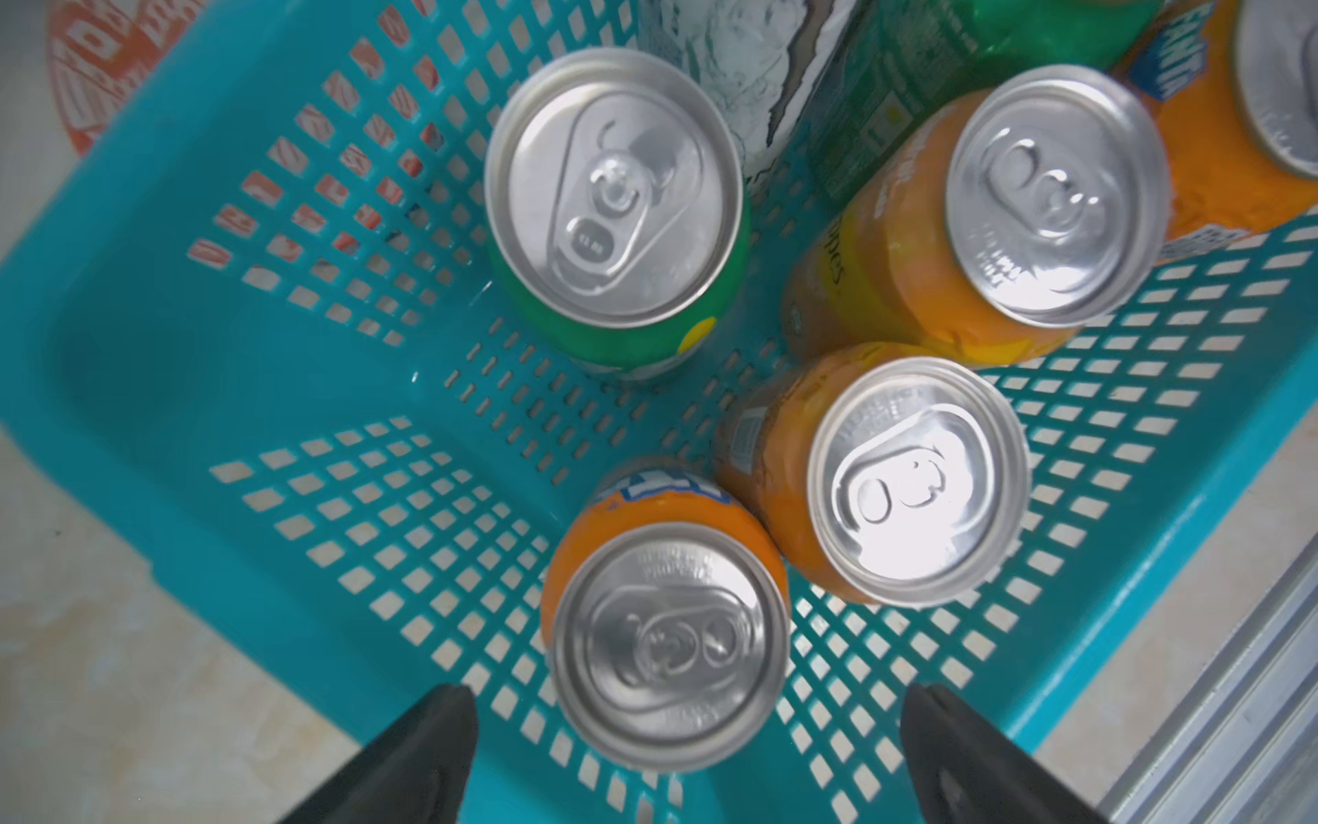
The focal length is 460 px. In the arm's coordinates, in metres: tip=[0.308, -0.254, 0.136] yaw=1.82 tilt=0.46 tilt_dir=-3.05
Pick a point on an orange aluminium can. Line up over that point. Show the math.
Orange aluminium can: pixel (671, 646)
Where the gripper would land: (670, 674)
Error right in the picture ≈ 0.001 m
Error up in the picture ≈ 0.006 m
Picture right, in the arm's axes = (cos(yaw), sin(yaw)) = (cos(1.82), sin(1.82)) = (-0.247, 0.969)
Picture up, in the arm's axes = (-sin(yaw), cos(yaw)) = (-0.969, -0.247)
Move = error right × picture right + error up × picture up = 0.001 × (-0.247, 0.969) + 0.006 × (-0.969, -0.247) = (-0.006, -0.001) m
New position = tip + move = (0.308, -0.254) + (-0.006, -0.001) = (0.302, -0.255) m
Distance to move = √((-0.006)² + (-0.001)²) = 0.006 m
Lined up before moving (within 0.02 m)? 0.006 < 0.02, so yes
